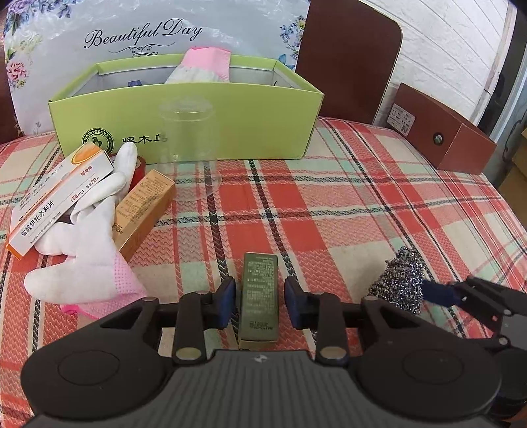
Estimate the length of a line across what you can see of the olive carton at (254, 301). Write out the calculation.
True size ≈ 2.1 cm
Endpoints: (240, 300), (278, 303)
Size in the image = √((278 − 240)² + (303 − 300)²) = 38 px
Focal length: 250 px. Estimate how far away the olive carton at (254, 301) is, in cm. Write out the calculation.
Depth = focal length × true size ÷ size in the image = 250 × 2.1 ÷ 38 = 13.8 cm
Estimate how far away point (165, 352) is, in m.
0.125
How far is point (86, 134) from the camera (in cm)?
18.2
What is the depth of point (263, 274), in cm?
14.3
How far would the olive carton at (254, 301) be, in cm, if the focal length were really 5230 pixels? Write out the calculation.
Depth = focal length × true size ÷ size in the image = 5230 × 2.1 ÷ 38 = 289.0 cm
